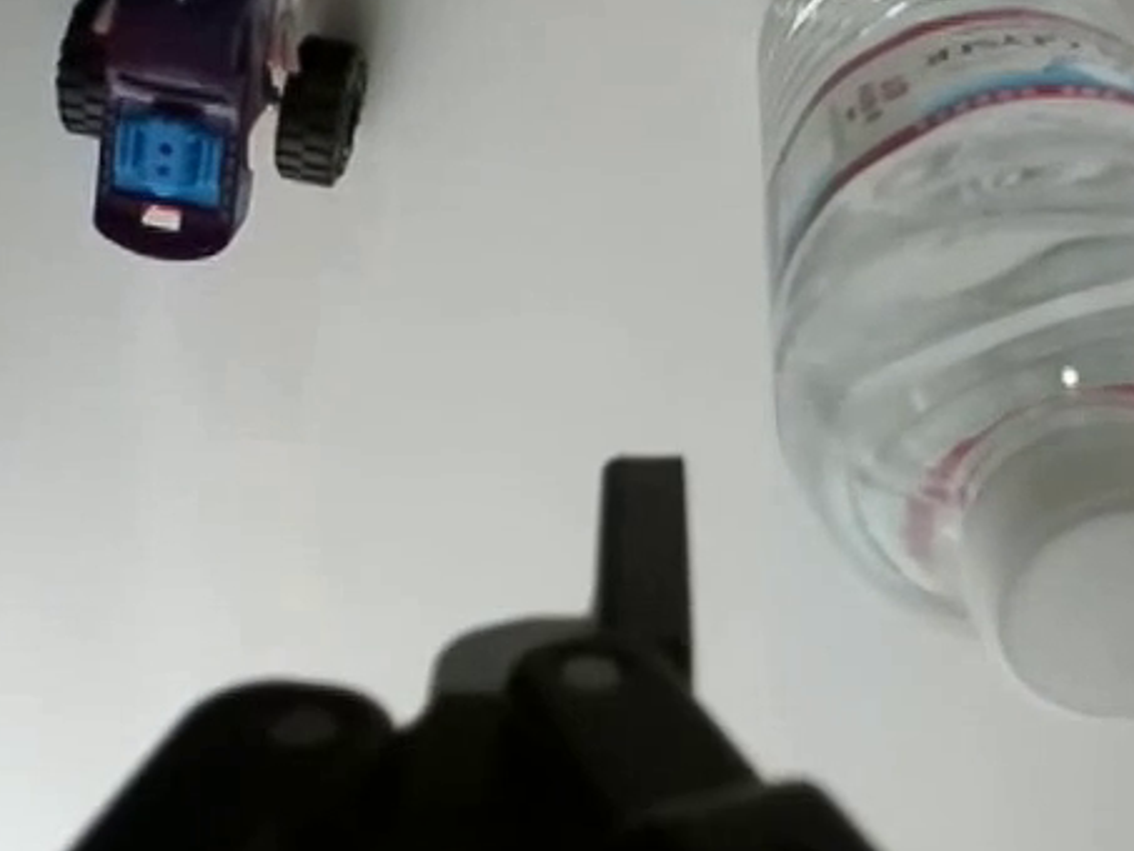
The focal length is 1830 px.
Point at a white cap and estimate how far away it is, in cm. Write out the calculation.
Pixel: (1112, 516)
Edge pixels: (1096, 717), (1118, 412)
Apparent size = √((1118 − 1096)² + (717 − 412)²) = 306 px
True size ≈ 3.1 cm
Depth = focal length × true size ÷ apparent size = 1830 × 3.1 ÷ 306 = 18.5 cm
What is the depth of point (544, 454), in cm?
41.0
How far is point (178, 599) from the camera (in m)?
0.432
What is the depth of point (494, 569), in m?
0.424
